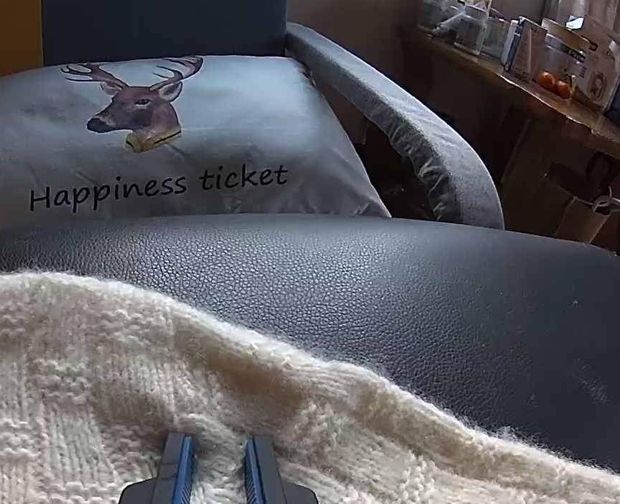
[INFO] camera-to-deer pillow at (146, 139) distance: 17.1in.
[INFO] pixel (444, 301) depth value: 7.6in.
